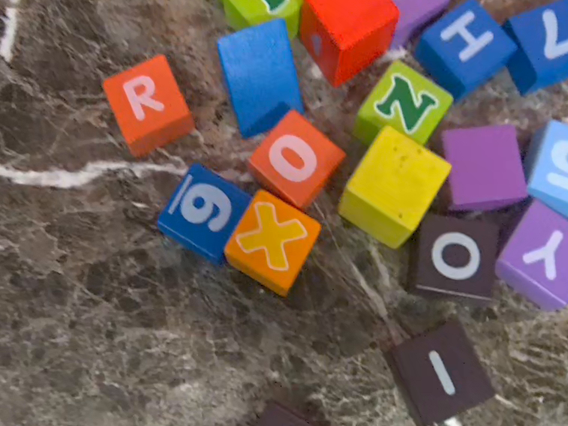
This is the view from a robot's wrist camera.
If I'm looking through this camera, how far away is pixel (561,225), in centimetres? In camera coordinates, pixel (561,225) has a depth of 20.3 centimetres.
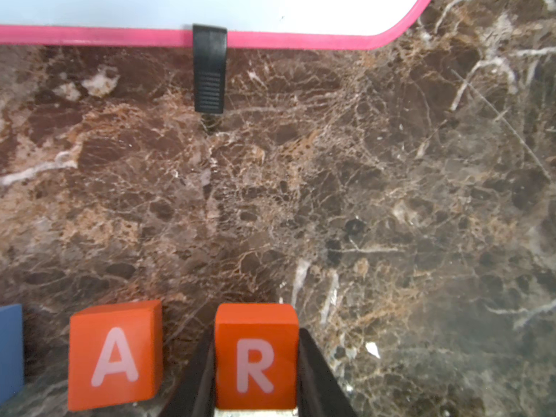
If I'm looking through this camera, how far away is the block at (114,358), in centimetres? In camera coordinates, the block at (114,358) has a depth of 8.3 centimetres.
